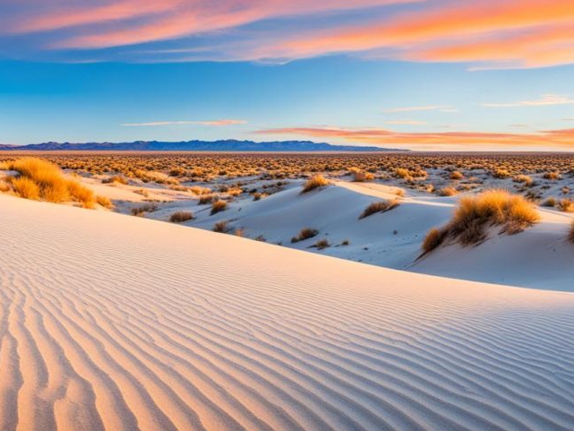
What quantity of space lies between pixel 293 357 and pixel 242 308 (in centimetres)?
122

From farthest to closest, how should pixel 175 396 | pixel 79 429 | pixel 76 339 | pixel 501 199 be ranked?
1. pixel 501 199
2. pixel 76 339
3. pixel 175 396
4. pixel 79 429

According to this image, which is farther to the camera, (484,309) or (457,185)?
(457,185)

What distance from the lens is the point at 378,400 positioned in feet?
7.90

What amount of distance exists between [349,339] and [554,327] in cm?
193

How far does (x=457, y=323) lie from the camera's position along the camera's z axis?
4054 mm

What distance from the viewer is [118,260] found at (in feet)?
19.1

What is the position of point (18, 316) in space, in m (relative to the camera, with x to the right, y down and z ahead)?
(-2.01, 0.76, 3.41)

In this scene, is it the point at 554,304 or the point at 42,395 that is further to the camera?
the point at 554,304

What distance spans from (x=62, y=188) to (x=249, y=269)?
44.4ft

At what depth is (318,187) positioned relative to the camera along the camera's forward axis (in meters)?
18.3

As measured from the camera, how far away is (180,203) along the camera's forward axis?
21449 millimetres

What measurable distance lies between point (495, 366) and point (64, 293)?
3.49m

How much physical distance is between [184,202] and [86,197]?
5.18m

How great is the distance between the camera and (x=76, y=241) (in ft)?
22.7

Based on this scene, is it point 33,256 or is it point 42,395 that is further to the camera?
point 33,256

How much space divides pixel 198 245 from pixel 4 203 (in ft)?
19.2

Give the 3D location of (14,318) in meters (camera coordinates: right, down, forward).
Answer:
(-2.01, 0.76, 3.36)

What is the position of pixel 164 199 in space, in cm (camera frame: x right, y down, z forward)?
(-599, -78, 2272)

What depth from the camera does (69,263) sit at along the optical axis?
540 cm

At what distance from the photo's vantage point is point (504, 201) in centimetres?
1057

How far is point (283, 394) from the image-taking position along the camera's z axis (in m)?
2.41

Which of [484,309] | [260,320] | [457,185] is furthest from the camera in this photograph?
[457,185]
